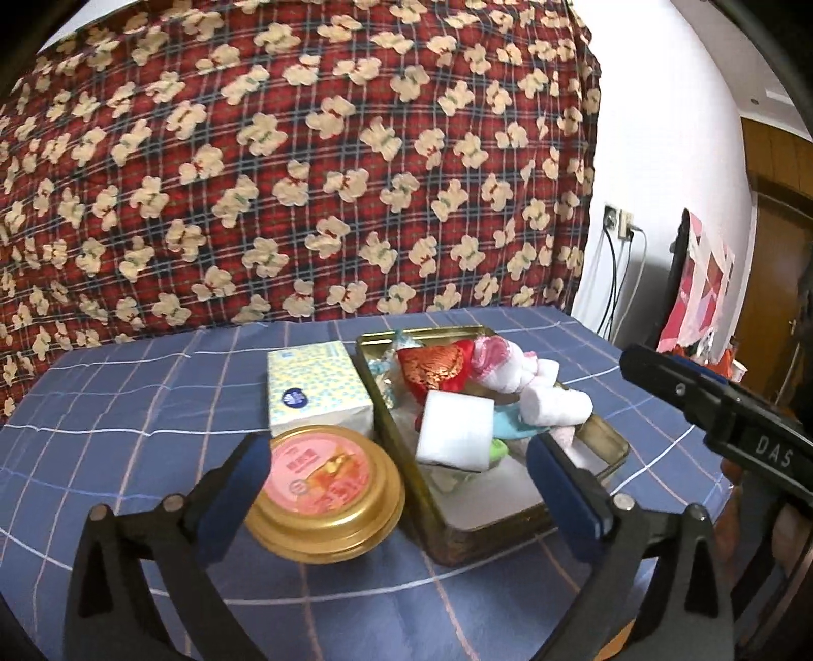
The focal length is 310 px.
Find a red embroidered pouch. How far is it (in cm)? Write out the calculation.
Location: (436, 364)
Edges: (404, 378), (471, 367)
Apparent size = √((471 − 404)² + (378 − 367)²) = 68 px
Real size ≈ 6.9 cm
Distance = focal length × real size ÷ apparent size = 310 × 6.9 ÷ 68 = 31.5 cm
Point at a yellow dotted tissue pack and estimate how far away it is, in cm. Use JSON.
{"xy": [318, 389], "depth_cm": 27.7}
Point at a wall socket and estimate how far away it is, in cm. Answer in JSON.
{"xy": [613, 221], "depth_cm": 69.4}
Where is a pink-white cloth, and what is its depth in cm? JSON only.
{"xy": [501, 362], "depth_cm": 29.2}
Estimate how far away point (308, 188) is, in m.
0.436
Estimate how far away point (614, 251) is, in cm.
67.0
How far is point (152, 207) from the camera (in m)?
0.338
